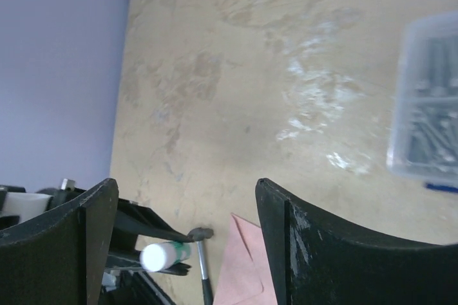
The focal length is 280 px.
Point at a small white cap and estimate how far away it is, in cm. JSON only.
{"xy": [153, 256], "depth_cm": 20.8}
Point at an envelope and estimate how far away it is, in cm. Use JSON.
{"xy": [244, 286], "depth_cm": 42.0}
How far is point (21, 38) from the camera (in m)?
0.655
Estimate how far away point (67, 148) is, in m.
0.779
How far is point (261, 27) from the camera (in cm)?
40.6
